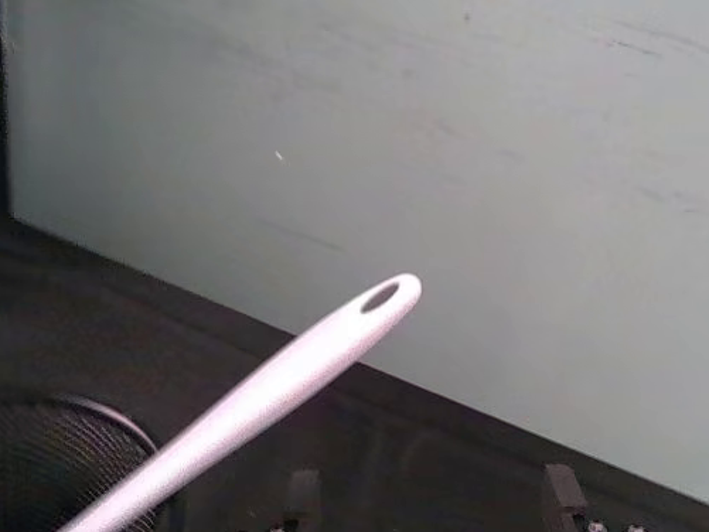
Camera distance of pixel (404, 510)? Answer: Approx. 29.5 centimeters
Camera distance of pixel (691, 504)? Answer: Approx. 34.0 centimeters
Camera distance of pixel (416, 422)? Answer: Approx. 34.7 centimeters
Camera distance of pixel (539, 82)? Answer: Approx. 58.4 centimeters
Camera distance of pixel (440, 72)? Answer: Approx. 61.4 centimeters
